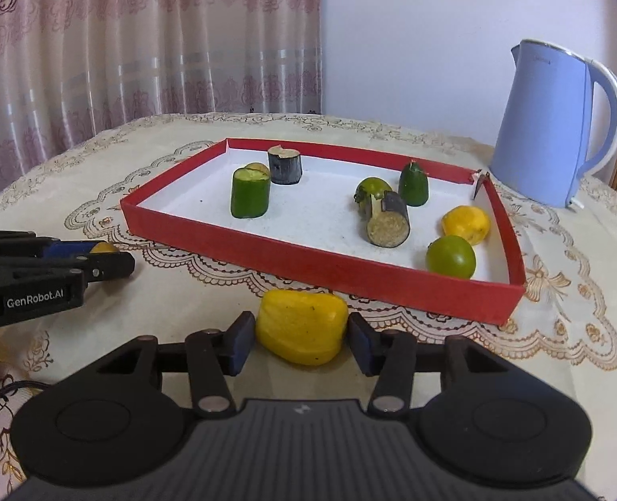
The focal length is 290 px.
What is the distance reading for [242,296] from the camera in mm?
189

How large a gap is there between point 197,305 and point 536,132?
0.445 meters

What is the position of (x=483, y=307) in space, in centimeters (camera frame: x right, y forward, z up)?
(10.5, 15.4, -3.4)

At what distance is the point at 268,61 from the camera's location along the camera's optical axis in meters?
1.052

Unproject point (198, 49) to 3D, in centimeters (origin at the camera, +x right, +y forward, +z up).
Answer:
(-38.2, 81.7, 70.2)

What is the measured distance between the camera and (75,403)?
1.74 inches

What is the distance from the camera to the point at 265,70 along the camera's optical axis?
42.19 inches

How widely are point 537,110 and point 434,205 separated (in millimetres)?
231

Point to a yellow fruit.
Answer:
(301, 331)

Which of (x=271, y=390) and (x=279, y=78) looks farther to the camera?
(x=279, y=78)

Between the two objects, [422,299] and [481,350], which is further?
[422,299]

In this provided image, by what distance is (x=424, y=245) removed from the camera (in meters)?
0.231

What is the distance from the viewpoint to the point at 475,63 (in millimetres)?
781

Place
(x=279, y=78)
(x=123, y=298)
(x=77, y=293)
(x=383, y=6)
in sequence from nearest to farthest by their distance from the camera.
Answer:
(x=77, y=293), (x=123, y=298), (x=383, y=6), (x=279, y=78)

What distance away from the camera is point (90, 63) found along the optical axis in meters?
0.575

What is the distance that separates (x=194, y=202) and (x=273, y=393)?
21.2cm

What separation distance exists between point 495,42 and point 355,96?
2.139 feet

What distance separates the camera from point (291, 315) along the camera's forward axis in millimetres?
132
